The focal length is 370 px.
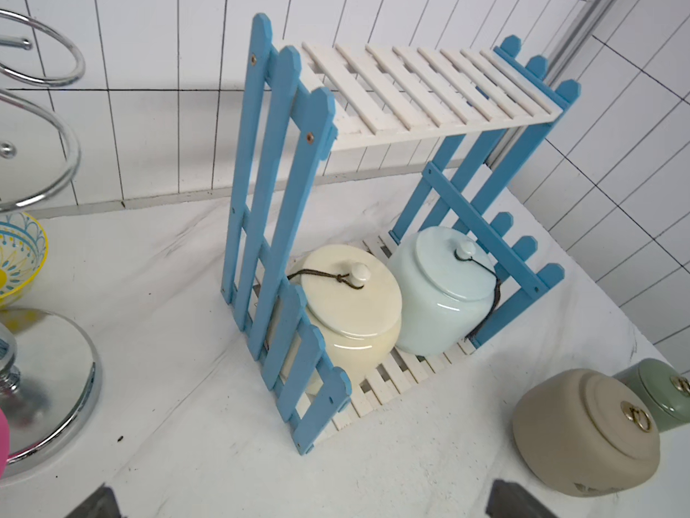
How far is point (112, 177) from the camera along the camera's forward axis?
1.442 feet

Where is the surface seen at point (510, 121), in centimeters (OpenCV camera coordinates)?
(12.7, -10.0, 32.3)

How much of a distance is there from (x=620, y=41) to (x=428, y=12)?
15.22 inches

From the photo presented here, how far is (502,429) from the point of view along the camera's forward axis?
481mm

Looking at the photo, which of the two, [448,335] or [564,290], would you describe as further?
[564,290]

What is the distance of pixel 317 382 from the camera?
1.221ft

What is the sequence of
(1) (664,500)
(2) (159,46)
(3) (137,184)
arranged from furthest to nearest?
(1) (664,500), (3) (137,184), (2) (159,46)

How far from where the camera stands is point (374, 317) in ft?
1.091

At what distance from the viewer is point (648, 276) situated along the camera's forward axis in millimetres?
761

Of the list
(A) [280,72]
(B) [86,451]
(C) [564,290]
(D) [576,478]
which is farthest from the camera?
(C) [564,290]

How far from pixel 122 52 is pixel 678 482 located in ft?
2.744

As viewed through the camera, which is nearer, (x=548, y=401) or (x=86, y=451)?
(x=86, y=451)

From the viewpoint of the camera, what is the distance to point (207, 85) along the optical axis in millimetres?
437

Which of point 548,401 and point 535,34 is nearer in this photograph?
point 548,401

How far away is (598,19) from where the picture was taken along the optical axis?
0.748 m

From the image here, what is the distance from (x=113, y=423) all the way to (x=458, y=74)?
0.417m

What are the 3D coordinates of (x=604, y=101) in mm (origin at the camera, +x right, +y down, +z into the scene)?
(460, -262, 764)

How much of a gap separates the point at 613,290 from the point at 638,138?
26.7 centimetres

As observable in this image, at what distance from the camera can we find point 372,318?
0.331m

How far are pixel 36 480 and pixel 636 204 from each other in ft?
3.121

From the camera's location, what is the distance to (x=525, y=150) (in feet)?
1.397

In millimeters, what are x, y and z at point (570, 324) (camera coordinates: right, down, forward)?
(365, 104, 662)

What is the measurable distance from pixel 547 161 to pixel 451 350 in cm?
52.4
